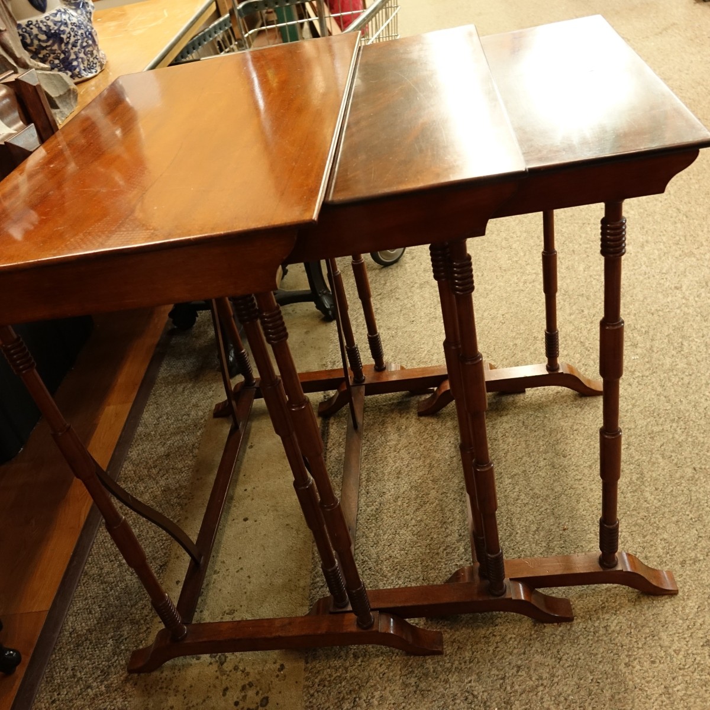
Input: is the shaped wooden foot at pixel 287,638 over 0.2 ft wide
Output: no
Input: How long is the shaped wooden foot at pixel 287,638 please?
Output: about 1.3 ft
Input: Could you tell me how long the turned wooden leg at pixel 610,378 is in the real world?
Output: about 1.4 ft
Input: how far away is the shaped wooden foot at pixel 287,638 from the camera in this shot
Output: about 4.7 ft
